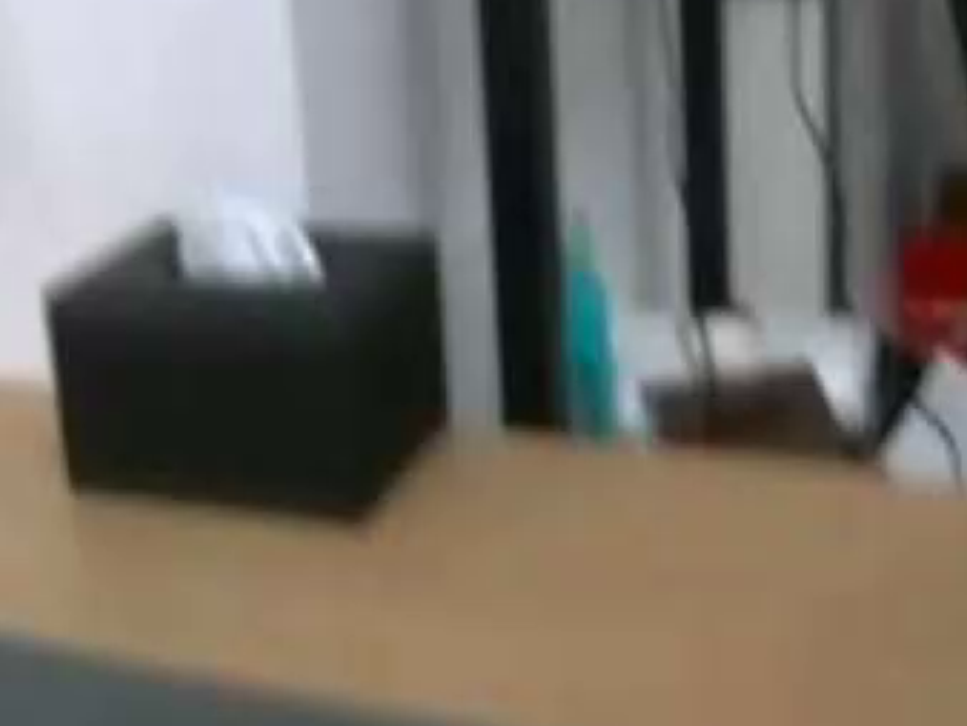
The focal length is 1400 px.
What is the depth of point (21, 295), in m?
0.985
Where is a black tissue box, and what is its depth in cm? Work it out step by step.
Position in the image: (261, 398)
Edges: (53, 363), (442, 376)
Size in pixels = sqrt((442 - 53)**2 + (376 - 363)**2) = 389 px
Real size ~ 22.7 cm
Depth = focal length * real size / size in pixels = 1400 * 22.7 / 389 = 81.7 cm
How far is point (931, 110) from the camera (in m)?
2.888
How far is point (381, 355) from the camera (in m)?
0.772
